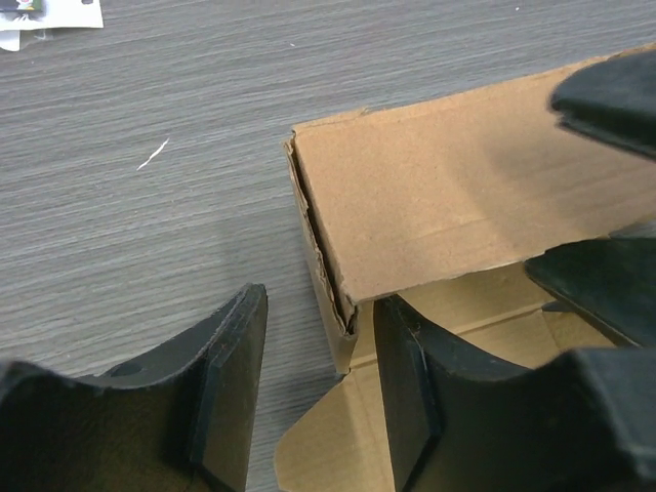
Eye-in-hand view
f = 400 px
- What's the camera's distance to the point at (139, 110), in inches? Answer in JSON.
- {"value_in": 9.5}
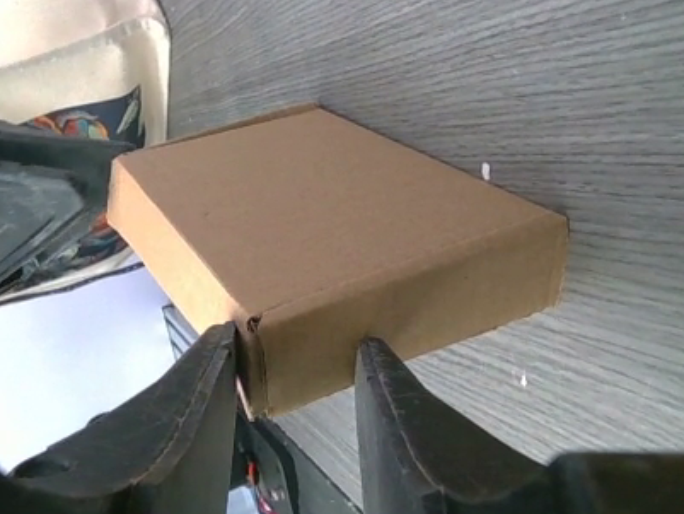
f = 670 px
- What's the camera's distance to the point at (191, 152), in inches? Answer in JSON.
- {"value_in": 8.9}
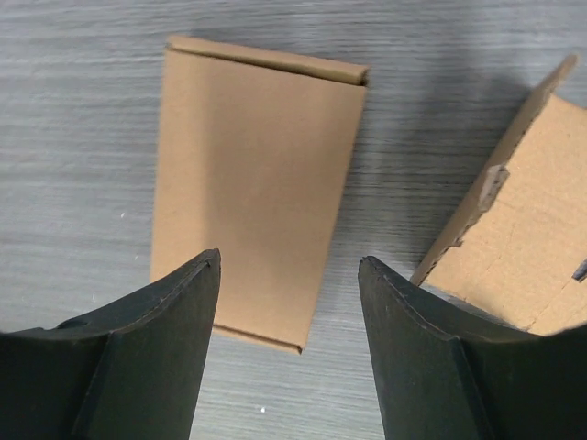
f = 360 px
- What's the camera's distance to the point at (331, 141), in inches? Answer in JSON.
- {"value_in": 5.7}
